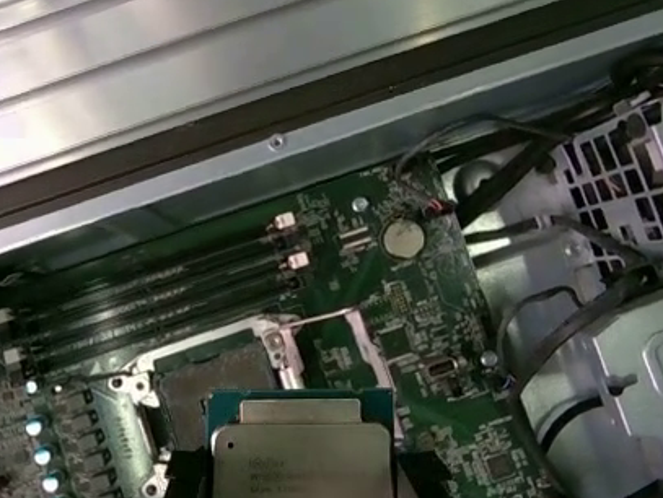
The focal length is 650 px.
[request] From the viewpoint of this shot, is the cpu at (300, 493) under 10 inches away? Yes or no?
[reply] Yes
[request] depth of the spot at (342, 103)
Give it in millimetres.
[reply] 186 millimetres
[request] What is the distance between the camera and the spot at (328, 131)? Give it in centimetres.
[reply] 18.5 centimetres
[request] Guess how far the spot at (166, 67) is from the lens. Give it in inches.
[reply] 14.0 inches
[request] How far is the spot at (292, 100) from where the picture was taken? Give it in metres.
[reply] 0.185 metres
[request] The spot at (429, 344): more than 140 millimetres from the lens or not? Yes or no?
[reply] Yes
